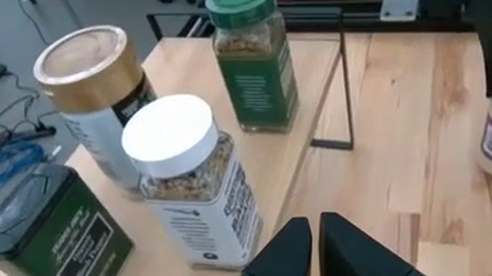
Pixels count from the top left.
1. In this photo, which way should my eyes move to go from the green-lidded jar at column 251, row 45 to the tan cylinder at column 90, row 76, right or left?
left
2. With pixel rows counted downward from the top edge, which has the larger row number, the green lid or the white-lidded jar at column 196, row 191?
the white-lidded jar
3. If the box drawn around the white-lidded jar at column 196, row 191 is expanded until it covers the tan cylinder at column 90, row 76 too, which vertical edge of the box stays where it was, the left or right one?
right
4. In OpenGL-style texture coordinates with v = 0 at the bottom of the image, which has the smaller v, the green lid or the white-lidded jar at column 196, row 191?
the white-lidded jar
